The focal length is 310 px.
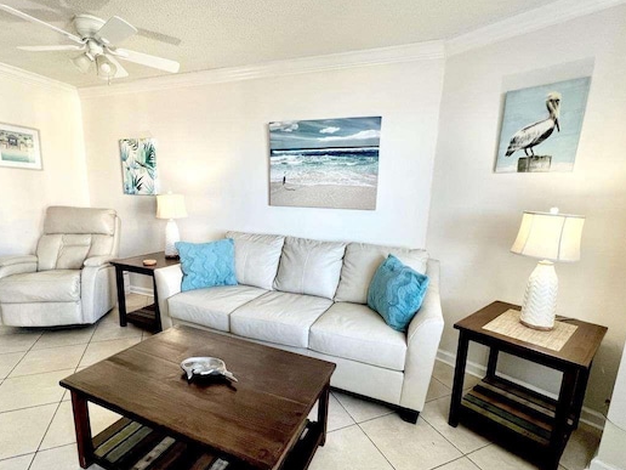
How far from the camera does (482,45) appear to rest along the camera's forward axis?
218 centimetres

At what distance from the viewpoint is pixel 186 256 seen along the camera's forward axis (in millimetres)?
2449

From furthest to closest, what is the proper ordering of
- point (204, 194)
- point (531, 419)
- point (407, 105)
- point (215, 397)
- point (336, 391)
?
point (204, 194) → point (407, 105) → point (336, 391) → point (531, 419) → point (215, 397)

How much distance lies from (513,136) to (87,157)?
14.0 ft

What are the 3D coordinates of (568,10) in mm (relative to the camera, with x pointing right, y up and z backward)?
(1378, 1204, -1842)

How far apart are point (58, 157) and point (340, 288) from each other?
3.45 m

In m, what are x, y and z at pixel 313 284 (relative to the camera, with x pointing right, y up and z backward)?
(0.00, -0.39, -2.39)

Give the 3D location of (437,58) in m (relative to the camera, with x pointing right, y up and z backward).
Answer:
(0.88, 1.24, -2.37)

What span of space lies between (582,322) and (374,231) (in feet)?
4.62

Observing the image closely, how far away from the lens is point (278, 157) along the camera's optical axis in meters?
2.85

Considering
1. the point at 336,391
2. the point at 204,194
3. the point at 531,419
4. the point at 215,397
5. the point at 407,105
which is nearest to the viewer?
the point at 215,397

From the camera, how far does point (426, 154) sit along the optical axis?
2.44 meters

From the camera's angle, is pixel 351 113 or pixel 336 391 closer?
pixel 336 391

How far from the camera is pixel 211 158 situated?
313 cm

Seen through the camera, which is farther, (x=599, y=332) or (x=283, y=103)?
(x=283, y=103)

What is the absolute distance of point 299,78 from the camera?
275cm

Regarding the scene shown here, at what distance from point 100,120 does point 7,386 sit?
2.88 meters

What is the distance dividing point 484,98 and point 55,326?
376 centimetres

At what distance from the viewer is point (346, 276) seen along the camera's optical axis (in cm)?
237

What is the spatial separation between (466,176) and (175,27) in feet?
7.43

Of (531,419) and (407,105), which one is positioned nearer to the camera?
(531,419)

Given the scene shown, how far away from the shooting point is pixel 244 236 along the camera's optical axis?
2.85 meters

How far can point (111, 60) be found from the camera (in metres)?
2.06
